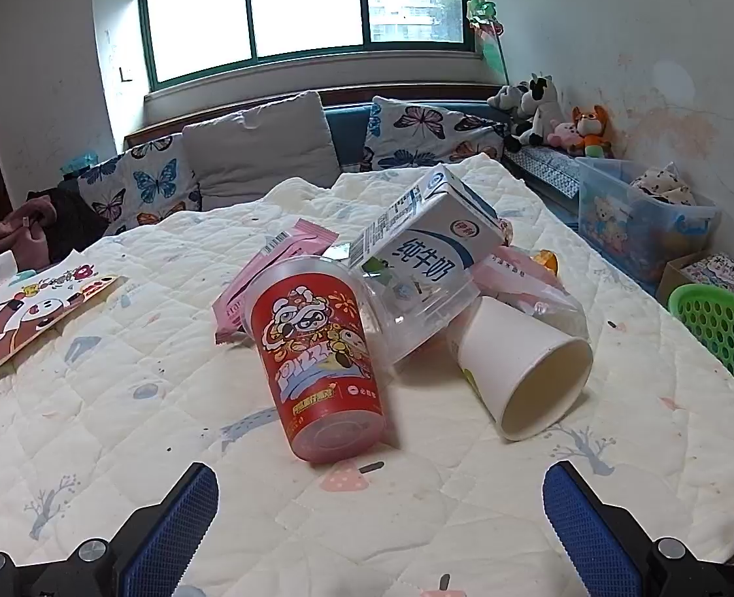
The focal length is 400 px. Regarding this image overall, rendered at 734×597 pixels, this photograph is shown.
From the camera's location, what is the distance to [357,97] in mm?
1883

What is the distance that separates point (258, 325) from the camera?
25.5 centimetres

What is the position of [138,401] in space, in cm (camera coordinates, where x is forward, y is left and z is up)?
(28.5, 18.8, -7.8)

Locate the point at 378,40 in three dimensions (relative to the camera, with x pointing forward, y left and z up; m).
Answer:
(2.164, -0.058, 1.641)

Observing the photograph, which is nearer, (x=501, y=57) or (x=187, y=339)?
(x=187, y=339)

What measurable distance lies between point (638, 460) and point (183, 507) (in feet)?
0.838

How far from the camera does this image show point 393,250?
286mm

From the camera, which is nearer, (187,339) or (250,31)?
(187,339)

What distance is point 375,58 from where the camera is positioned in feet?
6.830

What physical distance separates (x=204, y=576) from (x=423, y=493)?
133 mm

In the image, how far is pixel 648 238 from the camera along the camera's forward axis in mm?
886

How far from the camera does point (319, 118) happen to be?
5.059 feet

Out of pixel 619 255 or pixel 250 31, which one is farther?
pixel 250 31

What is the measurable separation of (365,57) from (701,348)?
2.343 metres

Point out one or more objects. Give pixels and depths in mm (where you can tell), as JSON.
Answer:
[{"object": "white paper cup", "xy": [522, 363], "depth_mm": 206}, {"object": "milk carton", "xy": [431, 235], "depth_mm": 275}, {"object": "quilted table", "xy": [313, 536], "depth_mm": 187}, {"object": "red printed cup", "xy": [323, 366], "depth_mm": 214}, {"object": "pink wrapper", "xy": [271, 255]}, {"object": "picture booklet", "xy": [32, 307], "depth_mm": 423}]

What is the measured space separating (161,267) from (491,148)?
1.509 meters

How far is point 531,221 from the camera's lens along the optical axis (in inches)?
20.25

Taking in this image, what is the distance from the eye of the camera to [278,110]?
1.504 meters
